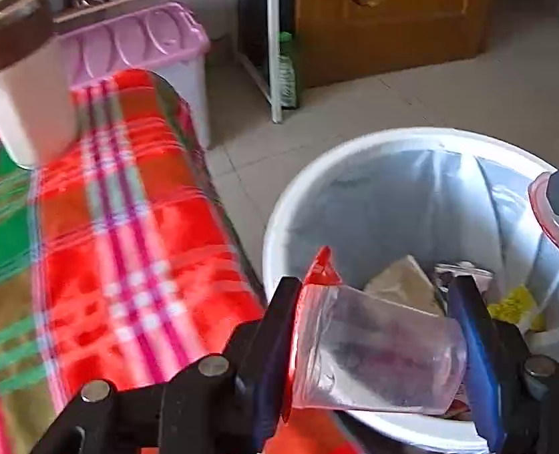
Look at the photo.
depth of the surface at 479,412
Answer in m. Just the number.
0.075
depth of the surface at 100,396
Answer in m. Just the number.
0.077
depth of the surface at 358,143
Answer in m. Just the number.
0.300
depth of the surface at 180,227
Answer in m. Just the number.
0.261
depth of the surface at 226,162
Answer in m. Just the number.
1.066
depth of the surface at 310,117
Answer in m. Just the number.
1.173
